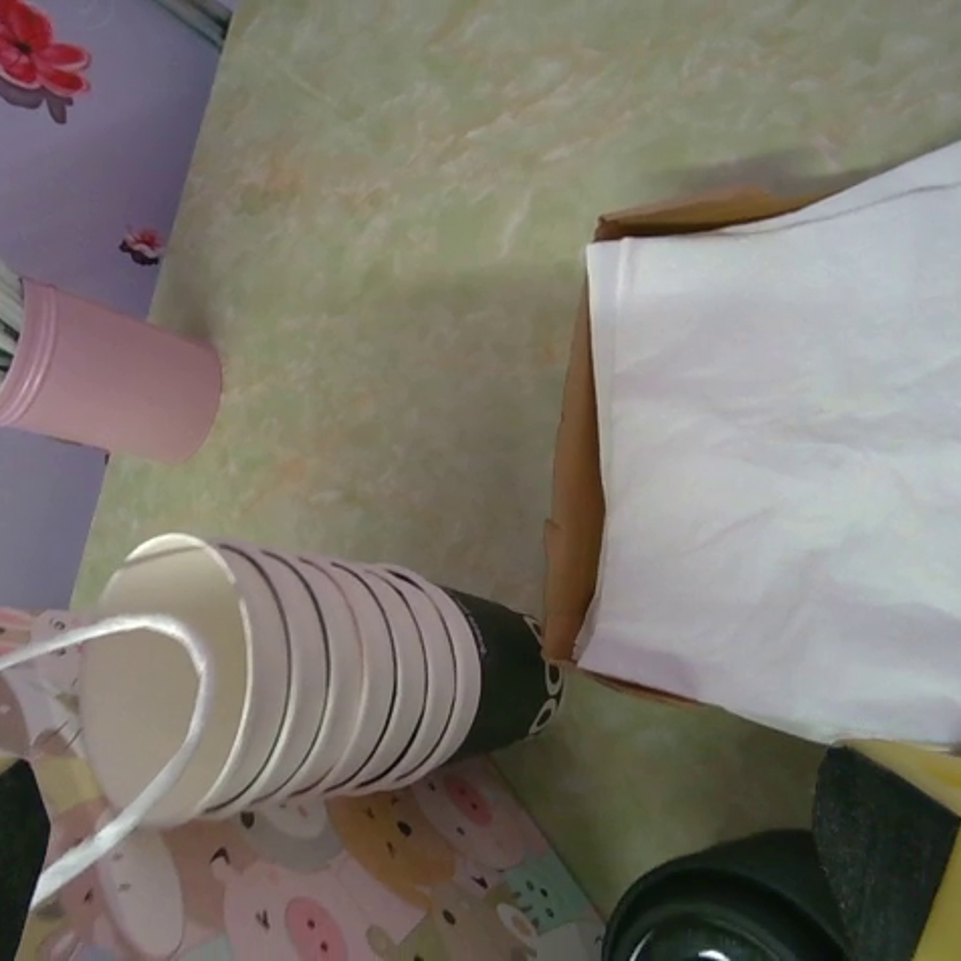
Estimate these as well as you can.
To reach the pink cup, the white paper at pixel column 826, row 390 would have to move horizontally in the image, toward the left.
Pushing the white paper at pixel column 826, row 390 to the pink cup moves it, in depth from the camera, farther
